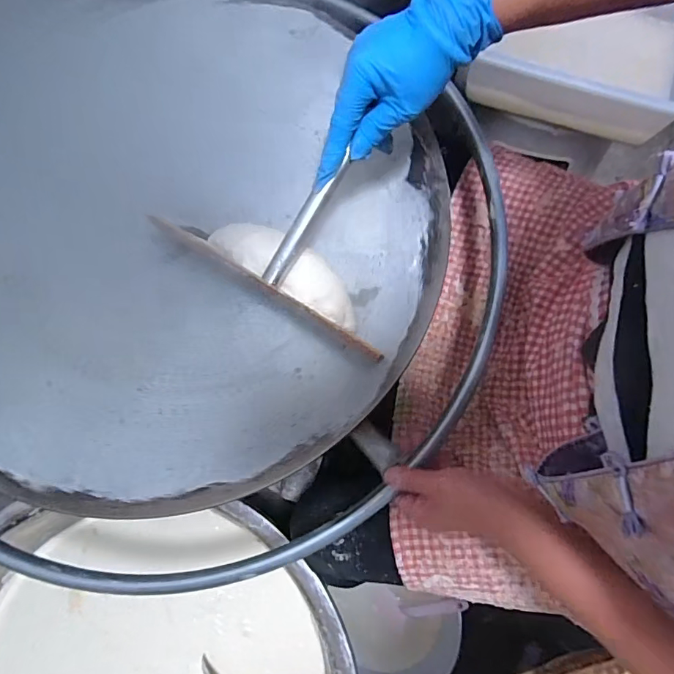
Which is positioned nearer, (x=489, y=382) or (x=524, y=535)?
(x=524, y=535)

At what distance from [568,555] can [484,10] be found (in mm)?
389

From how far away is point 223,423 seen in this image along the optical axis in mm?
408

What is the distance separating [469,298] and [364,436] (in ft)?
0.827

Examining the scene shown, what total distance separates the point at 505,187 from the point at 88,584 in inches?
24.12

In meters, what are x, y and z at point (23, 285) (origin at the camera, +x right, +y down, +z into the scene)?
(-0.308, -0.050, 0.452)

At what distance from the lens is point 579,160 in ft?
2.730

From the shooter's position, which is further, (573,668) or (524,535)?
(573,668)

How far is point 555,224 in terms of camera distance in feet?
1.729

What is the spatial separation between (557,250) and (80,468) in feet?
1.715

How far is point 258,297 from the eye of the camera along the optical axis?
43.9 centimetres

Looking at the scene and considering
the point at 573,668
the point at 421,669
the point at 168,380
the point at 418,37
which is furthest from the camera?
the point at 421,669

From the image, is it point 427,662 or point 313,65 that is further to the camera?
point 427,662

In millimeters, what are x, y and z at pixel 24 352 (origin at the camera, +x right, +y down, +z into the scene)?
(-295, 15, 431)

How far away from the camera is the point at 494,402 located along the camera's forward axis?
1.701ft

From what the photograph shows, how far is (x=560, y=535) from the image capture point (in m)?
0.334

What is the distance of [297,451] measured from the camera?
0.398 metres

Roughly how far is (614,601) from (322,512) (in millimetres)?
278

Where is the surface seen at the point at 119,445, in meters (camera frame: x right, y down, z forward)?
(-0.194, 0.097, 0.403)

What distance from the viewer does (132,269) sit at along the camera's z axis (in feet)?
1.494

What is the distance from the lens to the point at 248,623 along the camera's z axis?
1.977 ft

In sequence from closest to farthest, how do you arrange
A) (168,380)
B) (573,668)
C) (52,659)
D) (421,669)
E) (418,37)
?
(418,37) < (168,380) < (573,668) < (52,659) < (421,669)

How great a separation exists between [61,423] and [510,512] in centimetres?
39.1
